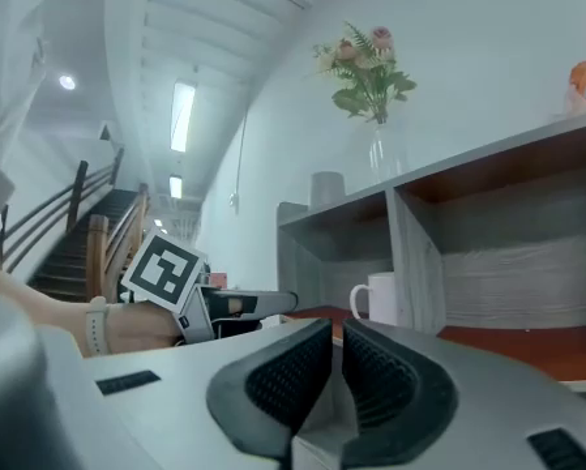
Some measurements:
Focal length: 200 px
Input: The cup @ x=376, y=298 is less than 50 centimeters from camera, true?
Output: yes
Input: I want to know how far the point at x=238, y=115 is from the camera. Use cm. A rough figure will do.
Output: 197 centimeters
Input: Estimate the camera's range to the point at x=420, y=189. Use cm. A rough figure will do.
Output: 21 centimeters
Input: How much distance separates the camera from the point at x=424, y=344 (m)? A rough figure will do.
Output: 0.07 meters
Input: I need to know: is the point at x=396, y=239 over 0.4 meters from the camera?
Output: no
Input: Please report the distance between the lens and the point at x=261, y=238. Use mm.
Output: 995 millimeters
